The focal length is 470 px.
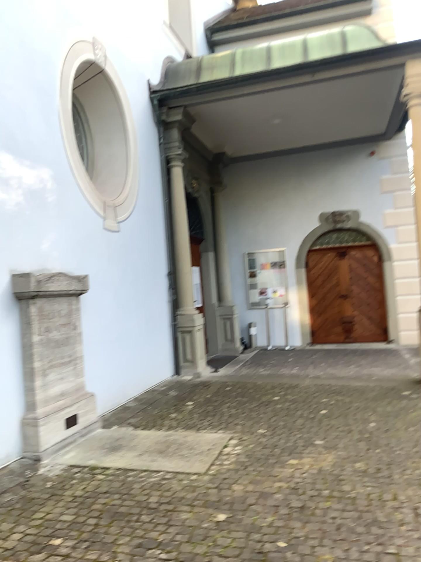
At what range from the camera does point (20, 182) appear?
410 cm

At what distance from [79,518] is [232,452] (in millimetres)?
1392

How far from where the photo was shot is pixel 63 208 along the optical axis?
15.2 feet

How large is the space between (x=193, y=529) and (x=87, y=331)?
8.15 feet

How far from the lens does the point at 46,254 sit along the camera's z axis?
4.31 metres

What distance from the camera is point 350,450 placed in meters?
3.76

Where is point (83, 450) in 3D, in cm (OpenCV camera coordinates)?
(-111, 154, 411)

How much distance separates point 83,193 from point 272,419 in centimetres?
303

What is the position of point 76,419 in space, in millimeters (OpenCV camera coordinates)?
(-1194, 1298, 4188)

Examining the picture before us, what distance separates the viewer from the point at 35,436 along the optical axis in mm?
3863

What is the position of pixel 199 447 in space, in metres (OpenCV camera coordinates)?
(-0.09, 1.49, 4.02)

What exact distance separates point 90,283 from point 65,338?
76 centimetres

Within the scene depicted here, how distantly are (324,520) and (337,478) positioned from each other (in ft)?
2.05

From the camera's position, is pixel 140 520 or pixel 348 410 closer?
pixel 140 520

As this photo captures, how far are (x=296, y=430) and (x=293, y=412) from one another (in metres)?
0.56

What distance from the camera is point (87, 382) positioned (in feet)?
14.8

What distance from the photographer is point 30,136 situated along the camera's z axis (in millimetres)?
4258

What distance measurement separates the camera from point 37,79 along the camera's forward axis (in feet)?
13.9

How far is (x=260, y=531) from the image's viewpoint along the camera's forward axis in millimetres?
2551
